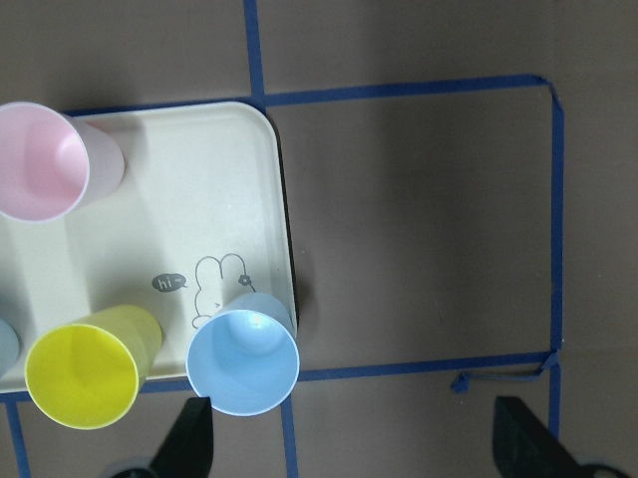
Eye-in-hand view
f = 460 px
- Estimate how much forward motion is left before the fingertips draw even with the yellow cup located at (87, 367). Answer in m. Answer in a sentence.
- Along where the gripper points, the separation between its tips and the yellow cup located at (87, 367) is 0.188 metres.
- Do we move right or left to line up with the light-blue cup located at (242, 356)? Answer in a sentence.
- To bring the tool in line with the light-blue cup located at (242, 356), nudge it left.
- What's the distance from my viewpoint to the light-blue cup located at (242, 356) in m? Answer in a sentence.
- From where the picture was taken, the light-blue cup located at (242, 356) is about 0.383 metres away.
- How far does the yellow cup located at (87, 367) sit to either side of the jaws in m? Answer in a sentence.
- Lining my fingers up with the yellow cup located at (87, 367) takes a sideways move of 0.194 metres to the left.
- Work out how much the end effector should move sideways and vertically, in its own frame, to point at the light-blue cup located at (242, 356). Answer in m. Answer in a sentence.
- In the tool frame, pointing the fingers straight at the light-blue cup located at (242, 356) calls for a shift of 0.079 metres to the left and 0.063 metres down.
